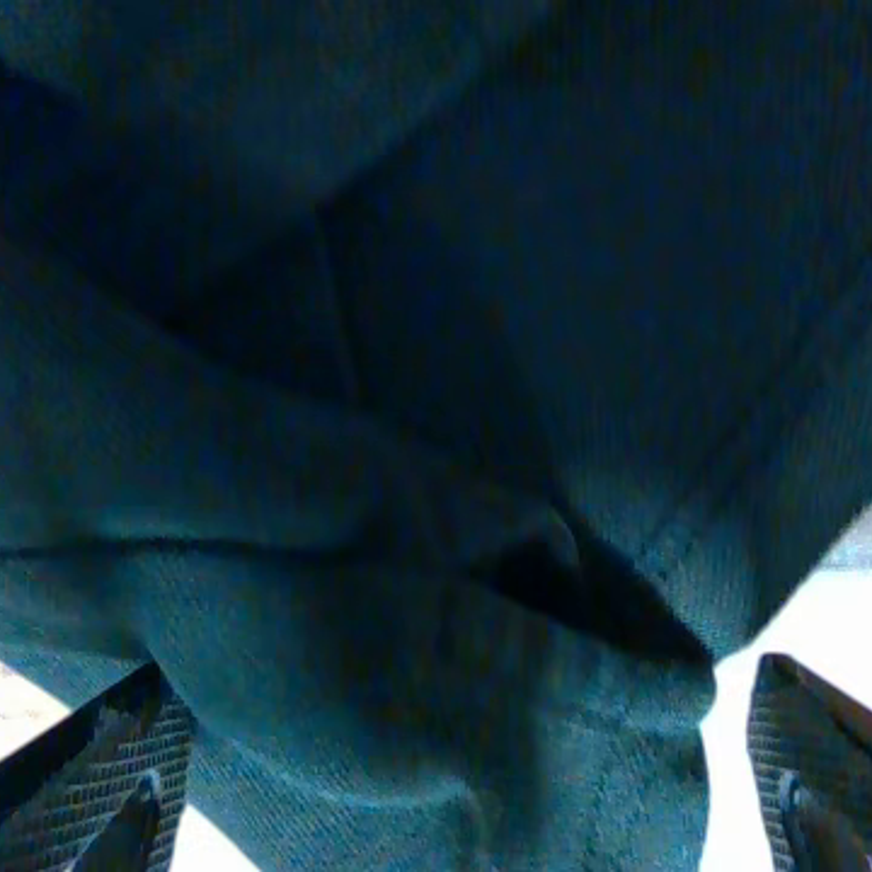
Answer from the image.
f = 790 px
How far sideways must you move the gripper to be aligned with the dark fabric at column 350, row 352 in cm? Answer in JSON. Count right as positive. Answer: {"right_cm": -1.3}
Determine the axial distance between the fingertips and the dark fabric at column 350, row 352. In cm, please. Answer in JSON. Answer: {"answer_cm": 1.4}
